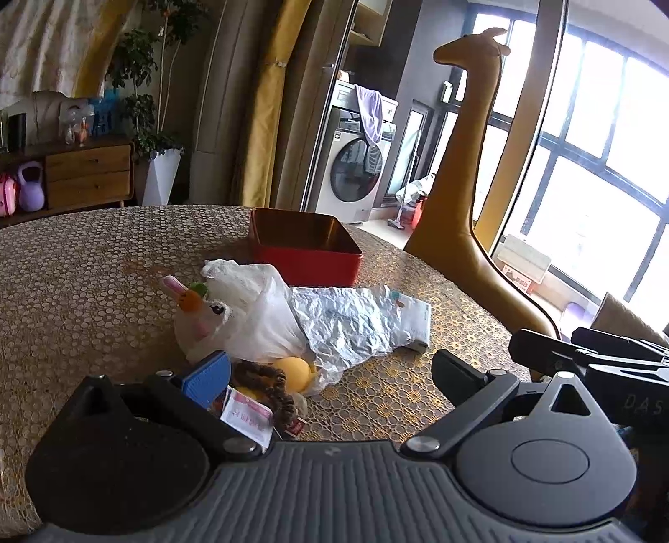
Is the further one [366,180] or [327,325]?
[366,180]

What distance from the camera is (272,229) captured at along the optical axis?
645 mm

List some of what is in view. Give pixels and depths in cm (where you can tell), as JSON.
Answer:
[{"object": "crumpled clear bag", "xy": [347, 326]}, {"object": "white plastic bag", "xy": [255, 313], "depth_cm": 28.8}, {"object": "white plush rabbit", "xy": [201, 318], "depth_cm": 28.4}, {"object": "yellow soft ball", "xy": [293, 373], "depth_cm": 31.3}, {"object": "brown beaded string", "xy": [268, 389]}, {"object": "small paper packet", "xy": [247, 418], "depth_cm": 24.6}]

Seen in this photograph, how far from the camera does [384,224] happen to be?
259.9 centimetres

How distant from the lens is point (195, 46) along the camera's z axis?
1308 millimetres

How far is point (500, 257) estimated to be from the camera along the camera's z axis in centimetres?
212.6

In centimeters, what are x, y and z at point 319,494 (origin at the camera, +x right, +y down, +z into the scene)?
(-0.2, 3.9, 4.7)

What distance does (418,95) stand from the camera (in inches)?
85.85

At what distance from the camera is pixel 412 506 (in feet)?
0.141

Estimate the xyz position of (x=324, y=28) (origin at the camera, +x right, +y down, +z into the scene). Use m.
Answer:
(-0.036, -1.340, 1.285)

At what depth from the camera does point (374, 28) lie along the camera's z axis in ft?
6.139

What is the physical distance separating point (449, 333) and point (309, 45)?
1.601m

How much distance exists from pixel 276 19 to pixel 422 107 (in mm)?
1544

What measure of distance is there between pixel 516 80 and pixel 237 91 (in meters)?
2.211

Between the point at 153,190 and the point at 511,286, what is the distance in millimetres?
1802

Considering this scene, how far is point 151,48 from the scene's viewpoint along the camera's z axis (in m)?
1.134

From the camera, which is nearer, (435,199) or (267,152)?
(435,199)

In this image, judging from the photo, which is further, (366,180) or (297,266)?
(366,180)
